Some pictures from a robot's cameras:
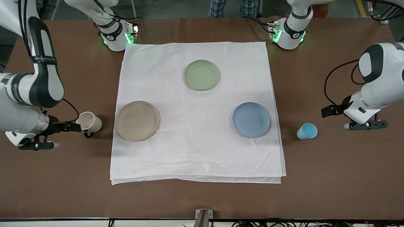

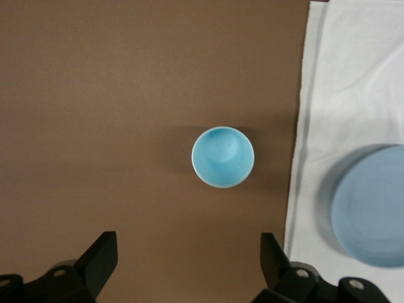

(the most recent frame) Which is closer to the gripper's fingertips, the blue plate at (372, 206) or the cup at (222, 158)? the cup
